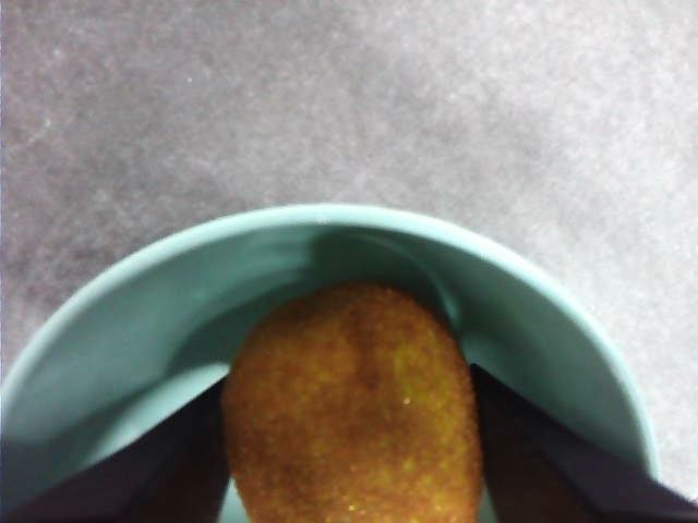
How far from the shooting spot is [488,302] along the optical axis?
11.1cm

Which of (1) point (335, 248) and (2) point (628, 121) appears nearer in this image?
(1) point (335, 248)

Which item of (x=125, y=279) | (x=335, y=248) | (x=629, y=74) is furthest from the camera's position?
(x=629, y=74)

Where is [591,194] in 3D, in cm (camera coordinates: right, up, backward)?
(6.4, 1.8, -13.5)

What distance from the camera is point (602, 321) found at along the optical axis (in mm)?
143

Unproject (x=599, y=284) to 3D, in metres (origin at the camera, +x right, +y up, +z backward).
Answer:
(0.068, -0.006, -0.140)

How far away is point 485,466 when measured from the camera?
0.354 feet

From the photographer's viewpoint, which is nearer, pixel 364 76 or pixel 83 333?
pixel 83 333

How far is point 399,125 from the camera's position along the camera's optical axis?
5.11 inches

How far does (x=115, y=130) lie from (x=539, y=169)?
11.2 centimetres

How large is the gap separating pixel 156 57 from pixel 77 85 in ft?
0.070

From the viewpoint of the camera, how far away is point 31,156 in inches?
5.09

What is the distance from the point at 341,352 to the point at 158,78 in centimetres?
8.7

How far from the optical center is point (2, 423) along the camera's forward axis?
8.2cm

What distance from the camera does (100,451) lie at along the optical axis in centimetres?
11.2

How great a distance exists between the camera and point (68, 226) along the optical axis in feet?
0.437

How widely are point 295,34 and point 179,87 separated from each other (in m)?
0.032

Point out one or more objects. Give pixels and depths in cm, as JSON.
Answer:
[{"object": "golden fruit", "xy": [350, 403], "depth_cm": 8.7}, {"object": "bowl", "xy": [327, 234], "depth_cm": 10.3}]
